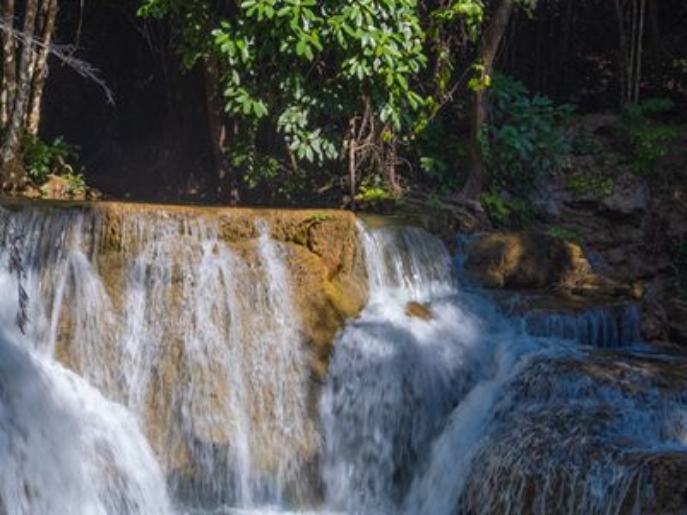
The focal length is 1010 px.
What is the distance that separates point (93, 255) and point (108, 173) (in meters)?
9.10

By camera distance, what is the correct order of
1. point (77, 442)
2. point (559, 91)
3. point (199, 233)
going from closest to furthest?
point (77, 442) → point (199, 233) → point (559, 91)

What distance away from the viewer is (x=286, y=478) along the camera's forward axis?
1012 cm

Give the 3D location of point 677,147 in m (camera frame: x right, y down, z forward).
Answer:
(4.76, -1.53, 15.81)

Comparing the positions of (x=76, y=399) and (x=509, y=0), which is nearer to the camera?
(x=76, y=399)

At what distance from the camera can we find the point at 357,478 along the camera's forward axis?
1027 centimetres

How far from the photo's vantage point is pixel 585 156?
16112 millimetres

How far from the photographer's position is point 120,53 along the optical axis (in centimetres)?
1871

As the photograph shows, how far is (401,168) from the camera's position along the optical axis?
15.5 metres

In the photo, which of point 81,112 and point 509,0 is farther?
point 81,112

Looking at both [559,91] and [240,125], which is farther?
[559,91]

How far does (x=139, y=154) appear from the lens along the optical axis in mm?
18961

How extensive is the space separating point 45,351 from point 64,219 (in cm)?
137

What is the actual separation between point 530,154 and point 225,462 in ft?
24.8

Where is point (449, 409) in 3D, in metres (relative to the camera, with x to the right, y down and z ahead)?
(1.07, 1.59, 10.61)

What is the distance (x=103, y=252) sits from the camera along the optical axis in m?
10.1

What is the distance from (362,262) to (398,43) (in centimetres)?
329

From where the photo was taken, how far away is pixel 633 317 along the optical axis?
12.0 meters

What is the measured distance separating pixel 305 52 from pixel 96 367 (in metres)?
5.00

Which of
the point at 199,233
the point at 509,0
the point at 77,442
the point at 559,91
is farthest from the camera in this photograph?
the point at 559,91

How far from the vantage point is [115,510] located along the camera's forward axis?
28.7ft

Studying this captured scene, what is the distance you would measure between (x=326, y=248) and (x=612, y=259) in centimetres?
506

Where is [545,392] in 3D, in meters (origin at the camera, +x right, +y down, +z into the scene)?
(1.92, 1.33, 10.08)
